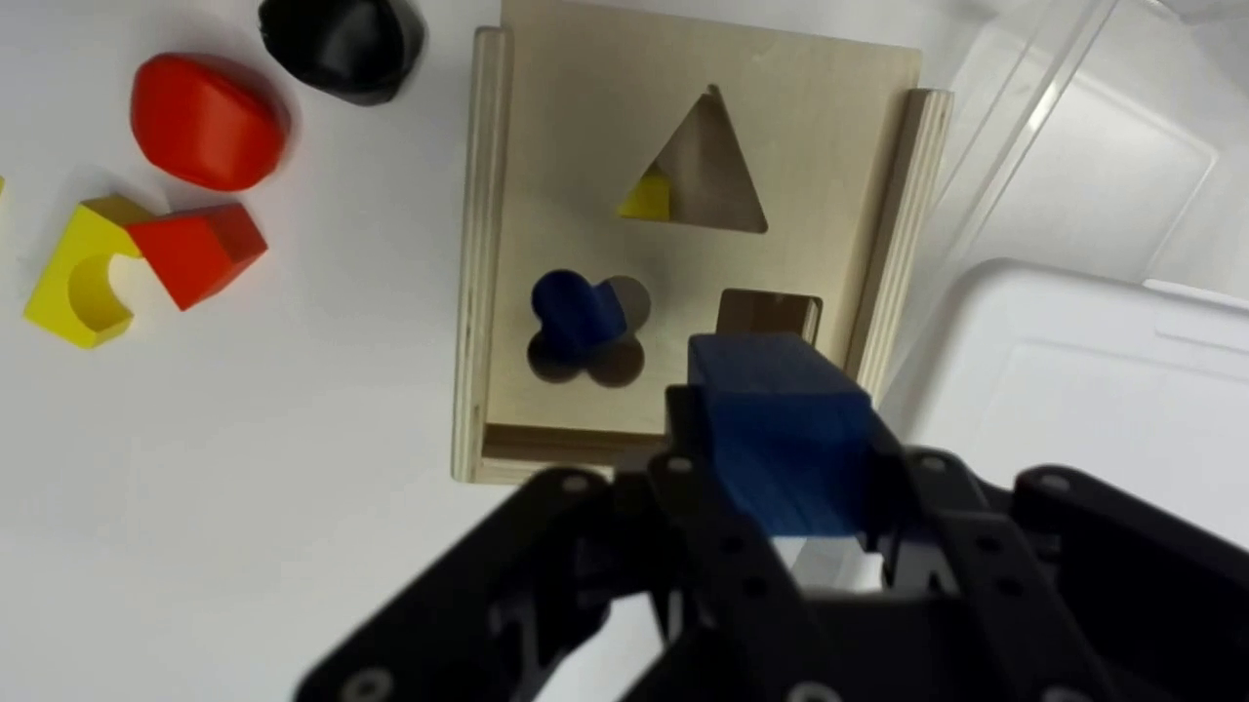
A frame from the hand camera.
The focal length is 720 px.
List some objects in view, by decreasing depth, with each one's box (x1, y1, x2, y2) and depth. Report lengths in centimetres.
clear plastic container: [894, 0, 1249, 368], 37.3 cm
yellow block: [23, 196, 154, 348], 31.9 cm
red block: [127, 205, 267, 310], 30.5 cm
red block: [131, 54, 287, 191], 28.9 cm
black faceted object: [260, 0, 426, 105], 28.3 cm
white plastic tray: [881, 261, 1249, 545], 27.0 cm
wooden shape sorter box: [453, 0, 952, 483], 23.0 cm
yellow block: [618, 165, 671, 221], 22.9 cm

